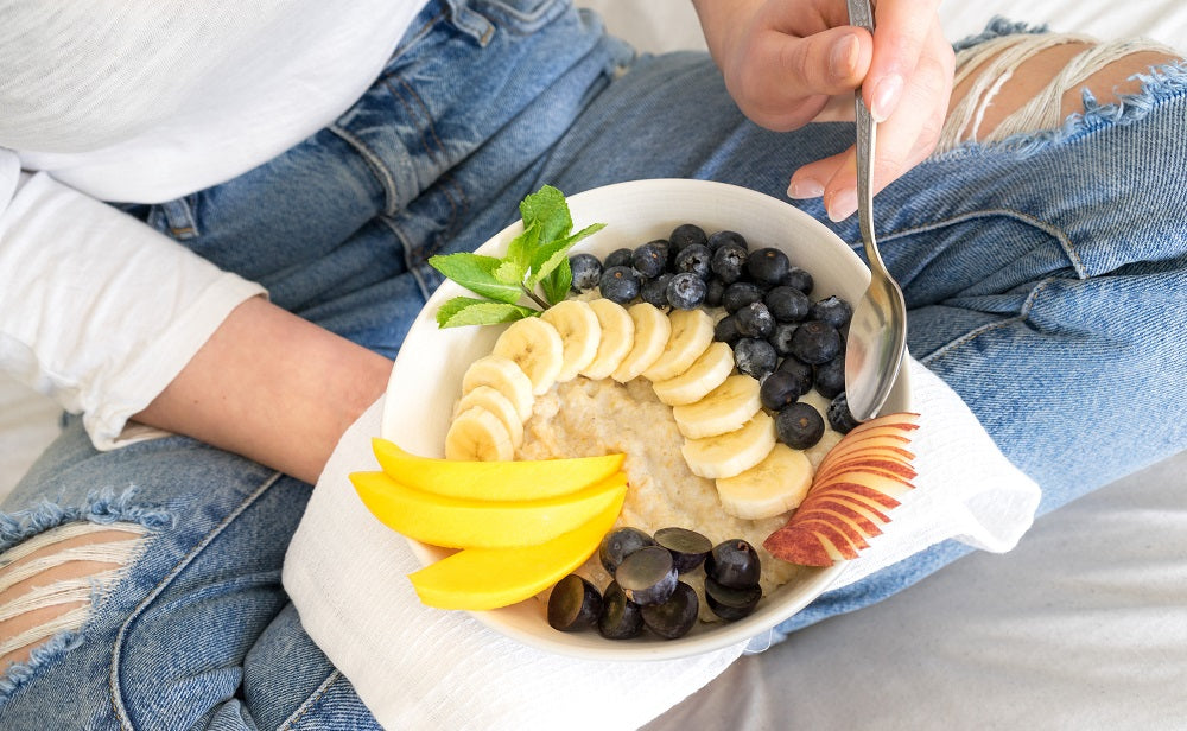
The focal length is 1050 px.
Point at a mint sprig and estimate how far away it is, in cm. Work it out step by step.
Pixel: (515, 267)
Edges: (440, 326), (603, 223)
Span in the image = √((603 - 440)² + (326 - 223)²) = 193 px
Real span ≈ 6.9 cm
Distance from the camera = focal length × real span / span in the image = 1050 × 6.9 / 193 = 37.5 cm
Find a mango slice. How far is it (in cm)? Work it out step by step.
Pixel: (483, 514)
Edges: (365, 504), (619, 500)
Span in the image = √((619 - 365)² + (504 - 500)²) = 254 px
Real span ≈ 7.8 cm
Distance from the camera = focal length × real span / span in the image = 1050 × 7.8 / 254 = 32.2 cm
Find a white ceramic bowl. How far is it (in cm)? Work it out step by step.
Pixel: (628, 229)
Edges: (482, 621), (728, 186)
Span in the image = √((728 - 482)² + (621 - 186)²) = 500 px
Real span ≈ 17.7 cm
Distance from the camera = focal length × real span / span in the image = 1050 × 17.7 / 500 = 37.2 cm
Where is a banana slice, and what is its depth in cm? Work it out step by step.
Pixel: (767, 485)
Edges: (722, 507), (811, 464)
Span in the image = √((811 - 722)² + (507 - 464)²) = 99 px
Real span ≈ 3.2 cm
Distance from the camera = focal length × real span / span in the image = 1050 × 3.2 / 99 = 33.9 cm
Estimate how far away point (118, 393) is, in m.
0.421
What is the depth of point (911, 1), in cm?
33.3
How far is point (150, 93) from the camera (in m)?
0.388
